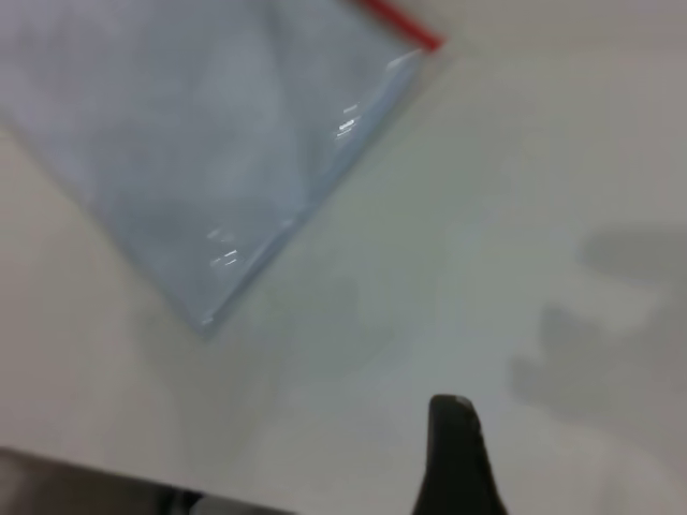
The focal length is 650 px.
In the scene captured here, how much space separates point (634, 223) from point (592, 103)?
6.8 centimetres

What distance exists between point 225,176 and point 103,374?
0.158m

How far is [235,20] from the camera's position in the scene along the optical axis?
411 millimetres

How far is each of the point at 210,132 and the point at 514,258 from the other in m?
0.202

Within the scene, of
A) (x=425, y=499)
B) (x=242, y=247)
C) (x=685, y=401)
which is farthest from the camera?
(x=242, y=247)

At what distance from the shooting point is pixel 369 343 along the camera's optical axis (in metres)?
0.384

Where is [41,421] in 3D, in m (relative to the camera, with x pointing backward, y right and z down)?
(-0.455, -0.205, 0.109)

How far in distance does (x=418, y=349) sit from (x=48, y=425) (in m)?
0.264

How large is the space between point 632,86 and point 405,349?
0.612 ft

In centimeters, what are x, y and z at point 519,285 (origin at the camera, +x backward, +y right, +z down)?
(-36.0, 9.9, 1.3)

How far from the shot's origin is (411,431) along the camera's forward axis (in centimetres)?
37.6

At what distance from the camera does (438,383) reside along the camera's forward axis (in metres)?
0.372

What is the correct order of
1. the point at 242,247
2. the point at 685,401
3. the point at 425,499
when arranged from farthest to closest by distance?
the point at 242,247 → the point at 685,401 → the point at 425,499

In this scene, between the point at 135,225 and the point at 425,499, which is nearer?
the point at 425,499

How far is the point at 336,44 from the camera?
39.2 cm

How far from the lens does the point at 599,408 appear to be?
13.63 inches

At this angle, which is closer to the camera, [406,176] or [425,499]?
[425,499]

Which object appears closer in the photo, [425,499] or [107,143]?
[425,499]

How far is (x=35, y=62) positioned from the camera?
45.5 centimetres

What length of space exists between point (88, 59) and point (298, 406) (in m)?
0.270

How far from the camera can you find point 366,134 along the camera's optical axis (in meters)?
0.386

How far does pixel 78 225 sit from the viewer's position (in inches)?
17.53

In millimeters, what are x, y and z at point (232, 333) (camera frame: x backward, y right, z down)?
(-411, -66, 44)
